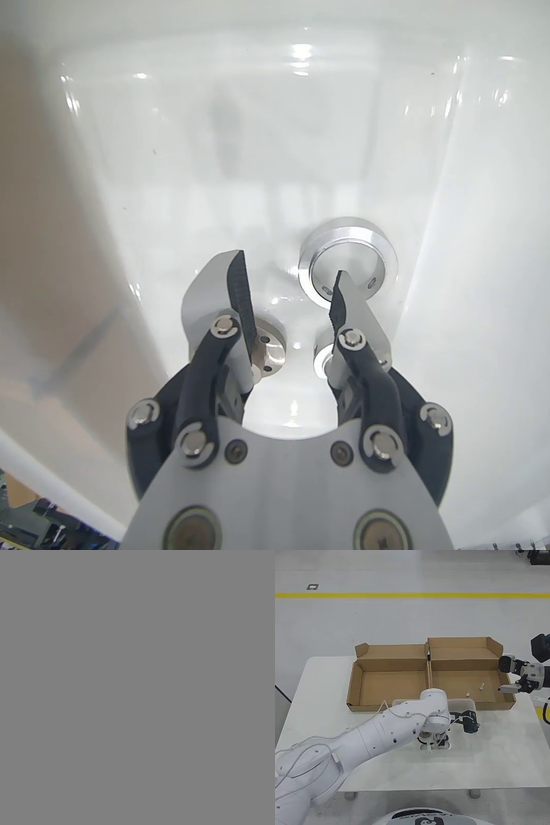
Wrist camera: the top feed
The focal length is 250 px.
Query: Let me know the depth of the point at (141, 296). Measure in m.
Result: ~0.166 m
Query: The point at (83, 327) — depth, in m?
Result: ~0.133 m
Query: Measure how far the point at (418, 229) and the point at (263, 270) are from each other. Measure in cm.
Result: ~8.5 cm
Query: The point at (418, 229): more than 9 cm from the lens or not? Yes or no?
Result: yes
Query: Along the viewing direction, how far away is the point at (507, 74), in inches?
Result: ~3.3 in
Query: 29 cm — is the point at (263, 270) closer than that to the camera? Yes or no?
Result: yes
